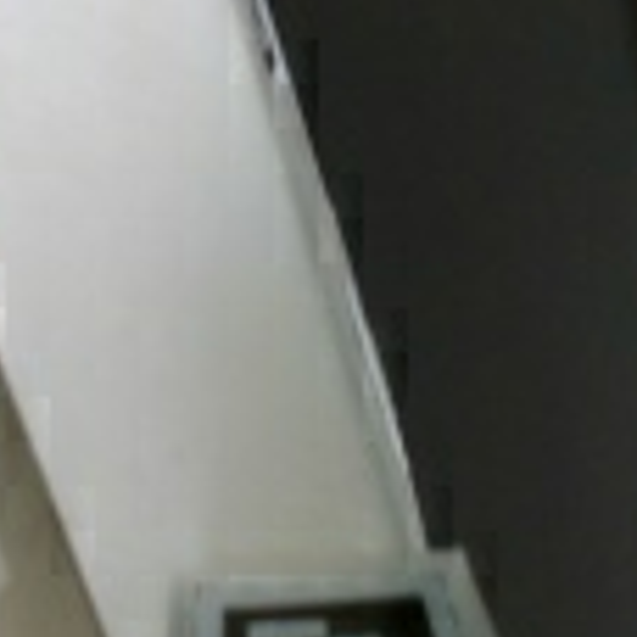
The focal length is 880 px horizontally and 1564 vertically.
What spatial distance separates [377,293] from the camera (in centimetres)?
19.6

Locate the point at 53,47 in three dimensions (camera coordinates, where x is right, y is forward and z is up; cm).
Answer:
(-2.9, 9.8, 1.7)

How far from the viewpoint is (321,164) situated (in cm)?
19.2

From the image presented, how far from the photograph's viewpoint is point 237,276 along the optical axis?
10.1 cm

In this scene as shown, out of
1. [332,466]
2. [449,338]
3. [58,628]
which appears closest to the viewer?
[332,466]

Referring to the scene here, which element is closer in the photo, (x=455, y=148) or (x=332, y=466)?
(x=332, y=466)

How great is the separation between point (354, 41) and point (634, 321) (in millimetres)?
71

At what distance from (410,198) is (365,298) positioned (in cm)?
1.6

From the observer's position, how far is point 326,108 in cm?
19.1

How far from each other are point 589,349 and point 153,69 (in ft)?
0.422

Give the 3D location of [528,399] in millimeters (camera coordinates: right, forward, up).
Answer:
(47, 200, -10)

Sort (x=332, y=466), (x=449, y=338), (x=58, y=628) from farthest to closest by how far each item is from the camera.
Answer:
(x=449, y=338) > (x=58, y=628) > (x=332, y=466)

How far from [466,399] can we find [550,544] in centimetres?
2.8

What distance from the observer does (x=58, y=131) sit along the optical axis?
3.90 inches

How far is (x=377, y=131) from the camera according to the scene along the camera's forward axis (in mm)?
192

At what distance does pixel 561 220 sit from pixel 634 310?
0.020 m

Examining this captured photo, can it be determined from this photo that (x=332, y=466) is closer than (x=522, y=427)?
Yes

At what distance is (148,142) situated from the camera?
9.9cm

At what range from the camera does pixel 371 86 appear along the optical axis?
19.1 cm

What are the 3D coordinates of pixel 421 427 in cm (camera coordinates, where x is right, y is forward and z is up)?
(2.3, 20.0, -1.4)

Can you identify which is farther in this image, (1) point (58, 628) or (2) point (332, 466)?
(1) point (58, 628)

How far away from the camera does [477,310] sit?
19.7 cm

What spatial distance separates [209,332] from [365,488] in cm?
2.1
